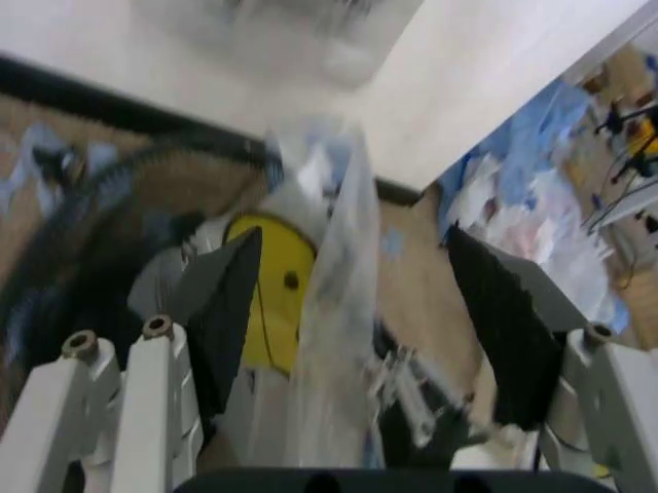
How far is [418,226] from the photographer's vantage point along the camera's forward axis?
1005 mm

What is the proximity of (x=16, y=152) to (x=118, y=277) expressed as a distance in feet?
0.525

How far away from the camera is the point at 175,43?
1.362ft

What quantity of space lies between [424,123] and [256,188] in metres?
0.363

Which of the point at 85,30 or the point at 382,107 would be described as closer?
the point at 85,30

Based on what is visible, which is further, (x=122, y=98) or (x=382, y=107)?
(x=382, y=107)

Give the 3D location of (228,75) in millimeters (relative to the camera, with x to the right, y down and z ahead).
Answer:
(-140, -184, 470)

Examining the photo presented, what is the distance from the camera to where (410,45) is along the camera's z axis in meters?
0.513

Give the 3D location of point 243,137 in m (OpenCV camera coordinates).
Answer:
(-0.146, -0.145, 0.574)

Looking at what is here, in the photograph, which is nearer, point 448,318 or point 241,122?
point 241,122

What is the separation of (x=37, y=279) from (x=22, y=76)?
18.9 cm

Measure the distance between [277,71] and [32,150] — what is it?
319 millimetres

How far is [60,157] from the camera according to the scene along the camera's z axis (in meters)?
0.422

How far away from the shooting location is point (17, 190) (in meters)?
0.391

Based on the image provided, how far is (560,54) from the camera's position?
0.625 metres

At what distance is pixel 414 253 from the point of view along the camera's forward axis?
3.111 ft

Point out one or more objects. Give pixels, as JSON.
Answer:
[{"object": "bag", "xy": [334, 276]}]

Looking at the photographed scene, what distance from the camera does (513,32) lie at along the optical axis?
1.786 feet
